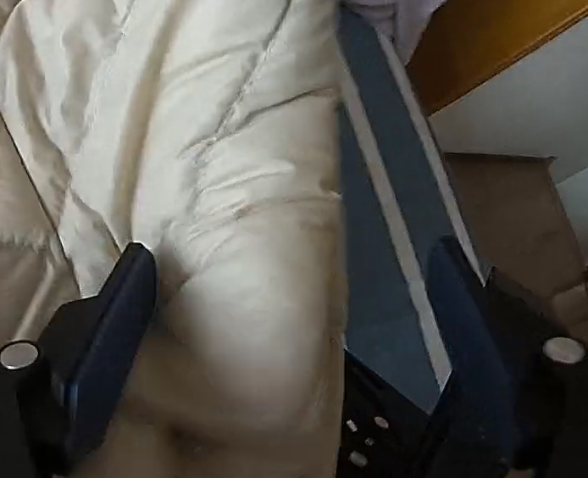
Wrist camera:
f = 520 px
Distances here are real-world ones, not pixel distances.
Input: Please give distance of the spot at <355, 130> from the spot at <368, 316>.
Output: I get 7.1 inches.
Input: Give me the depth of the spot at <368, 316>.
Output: I'd say 15.4 inches.
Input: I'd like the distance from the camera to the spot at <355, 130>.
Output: It's roughly 18.7 inches from the lens.
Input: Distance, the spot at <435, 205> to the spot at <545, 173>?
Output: About 148.9 inches apart.
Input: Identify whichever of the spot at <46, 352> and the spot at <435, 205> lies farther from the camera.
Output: It's the spot at <435, 205>.
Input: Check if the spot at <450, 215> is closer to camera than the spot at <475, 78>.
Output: Yes.
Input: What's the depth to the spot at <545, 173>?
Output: Around 150.0 inches.
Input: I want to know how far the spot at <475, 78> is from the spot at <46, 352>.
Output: Roughly 62.4 inches in a straight line.
